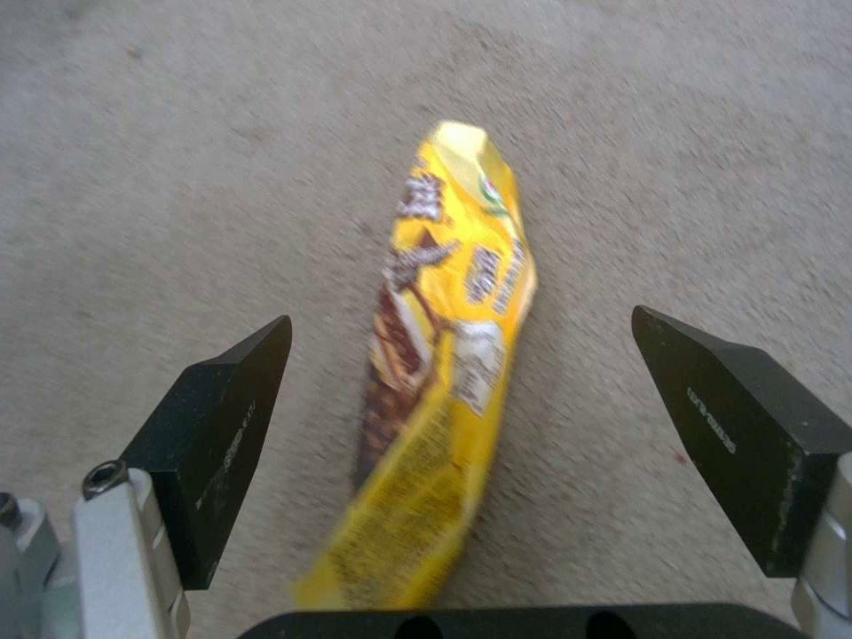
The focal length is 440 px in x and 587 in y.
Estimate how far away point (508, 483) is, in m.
0.17
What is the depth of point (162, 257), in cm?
24.0
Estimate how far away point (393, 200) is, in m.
0.25
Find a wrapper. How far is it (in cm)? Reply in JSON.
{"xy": [444, 355], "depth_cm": 17.8}
